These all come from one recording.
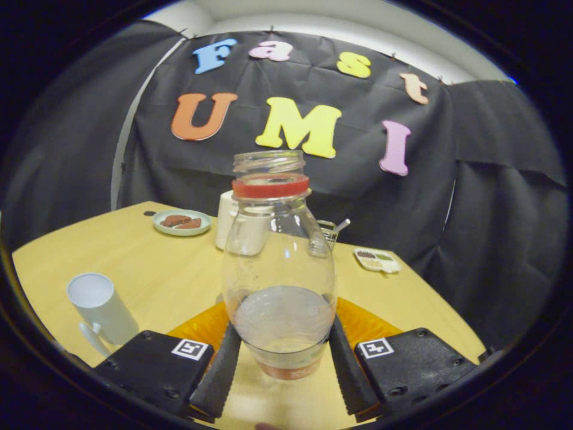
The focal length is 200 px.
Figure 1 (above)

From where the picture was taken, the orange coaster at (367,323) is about 8.8 centimetres away.
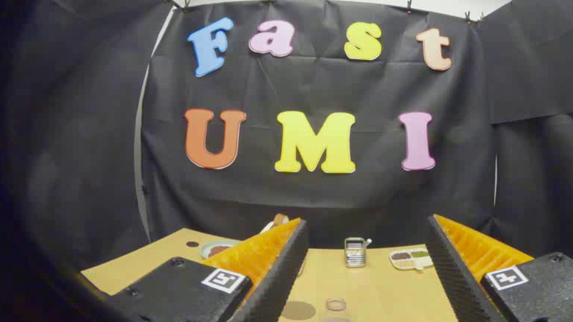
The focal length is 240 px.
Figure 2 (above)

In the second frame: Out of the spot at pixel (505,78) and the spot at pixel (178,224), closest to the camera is the spot at pixel (505,78).
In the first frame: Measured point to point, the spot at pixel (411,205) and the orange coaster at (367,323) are 90.7 centimetres apart.
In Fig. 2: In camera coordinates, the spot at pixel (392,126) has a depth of 98.5 centimetres.
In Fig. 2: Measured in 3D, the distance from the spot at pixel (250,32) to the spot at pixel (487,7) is 167.1 centimetres.
